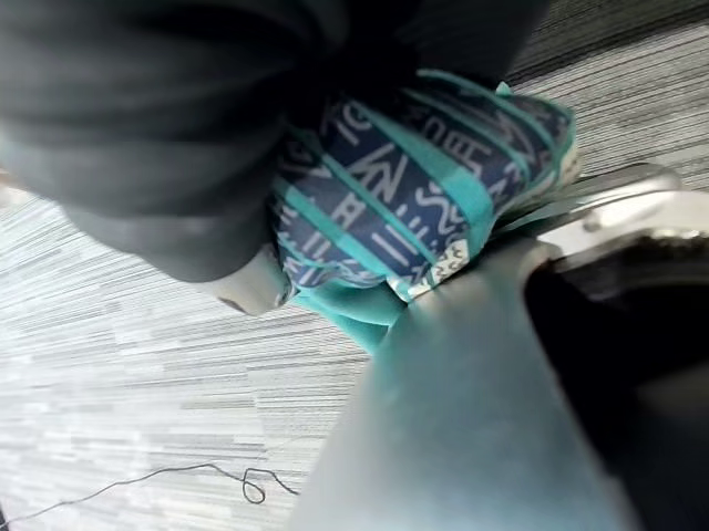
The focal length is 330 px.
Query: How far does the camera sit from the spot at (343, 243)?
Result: roughly 2.7 inches
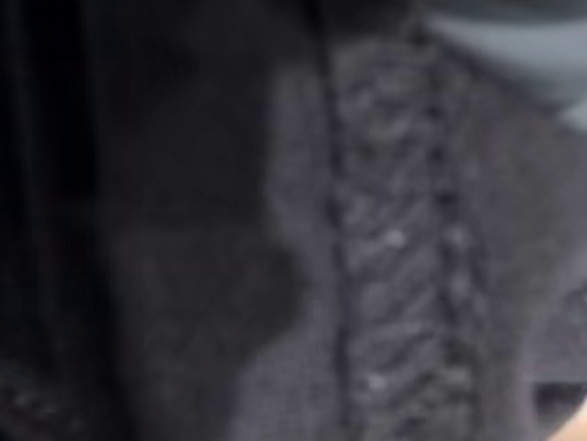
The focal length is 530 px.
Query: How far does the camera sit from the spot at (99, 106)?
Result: roughly 2.3 inches
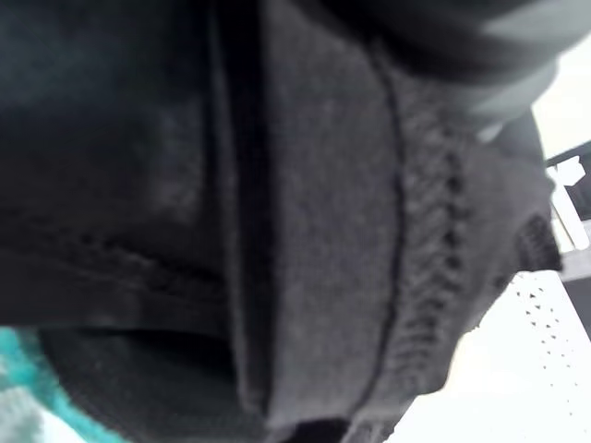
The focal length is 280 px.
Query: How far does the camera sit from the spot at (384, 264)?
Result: roughly 2.4 inches
